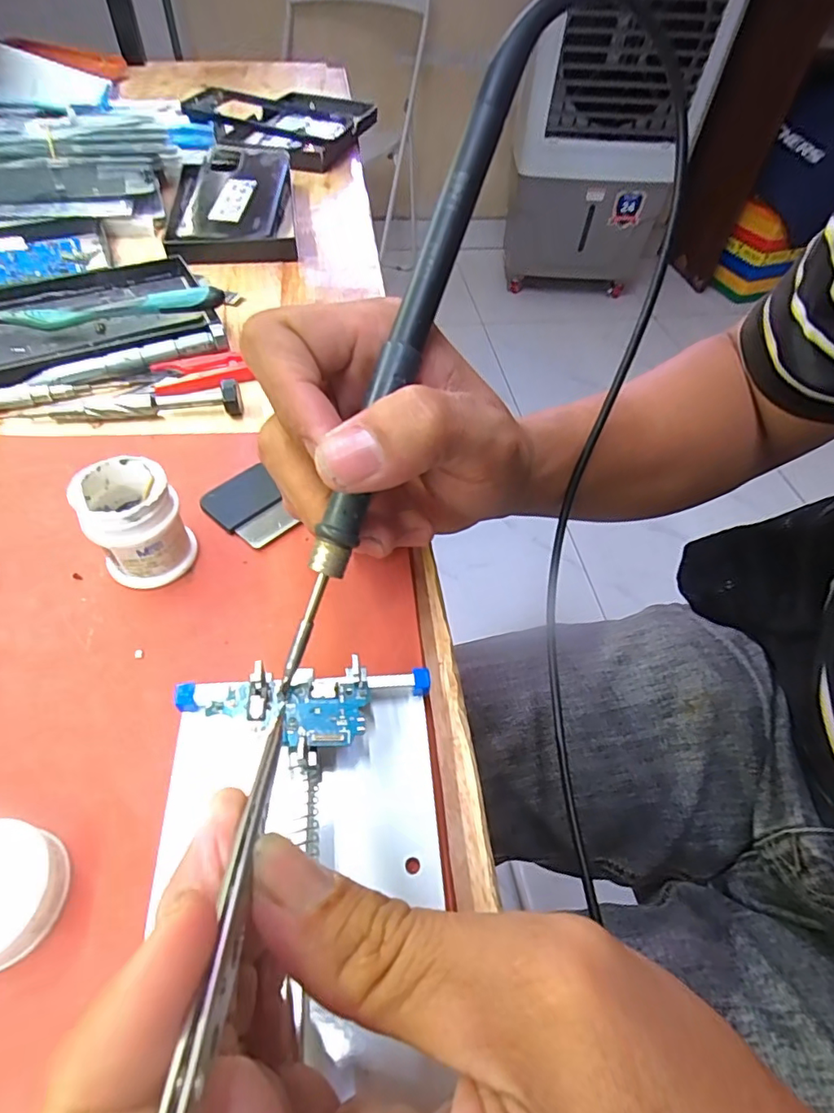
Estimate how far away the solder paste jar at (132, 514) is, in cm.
20.3
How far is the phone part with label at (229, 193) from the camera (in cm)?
44.5
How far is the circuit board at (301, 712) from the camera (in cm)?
16.2
